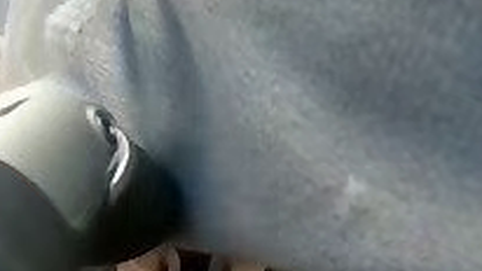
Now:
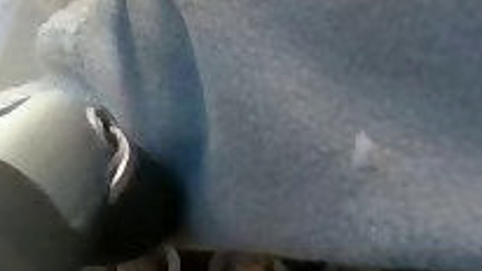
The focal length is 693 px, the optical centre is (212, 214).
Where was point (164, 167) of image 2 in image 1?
moved
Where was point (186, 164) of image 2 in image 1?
moved
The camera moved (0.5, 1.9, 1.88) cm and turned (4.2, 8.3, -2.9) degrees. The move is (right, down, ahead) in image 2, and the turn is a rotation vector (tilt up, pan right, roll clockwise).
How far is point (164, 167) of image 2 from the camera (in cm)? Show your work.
In image 1: it moved, so can't triangulate
Depth ≈ 10.2 cm
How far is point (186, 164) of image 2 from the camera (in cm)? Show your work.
In image 1: it moved, so can't triangulate
Depth ≈ 10.0 cm
